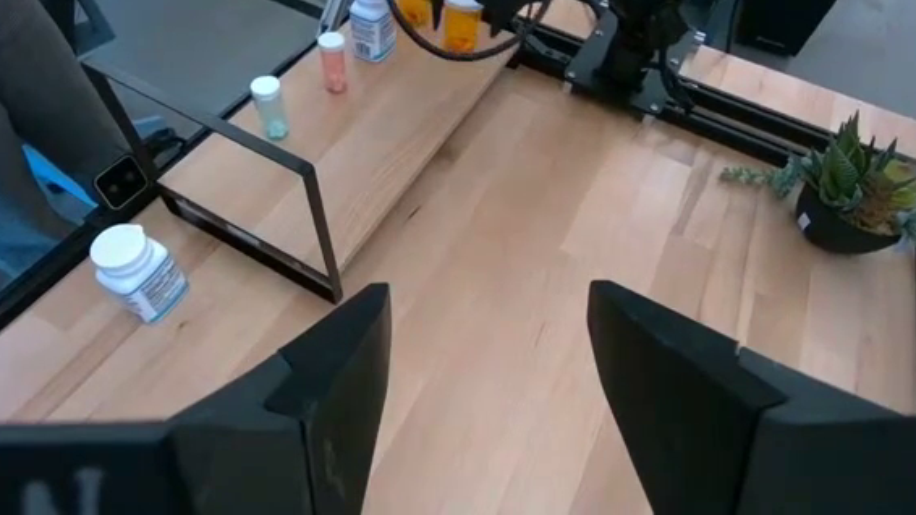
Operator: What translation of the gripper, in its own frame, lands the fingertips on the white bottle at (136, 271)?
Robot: Left by 25.3 cm / down by 12.3 cm / forward by 26.4 cm
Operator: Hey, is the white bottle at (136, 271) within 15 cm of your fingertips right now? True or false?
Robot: False
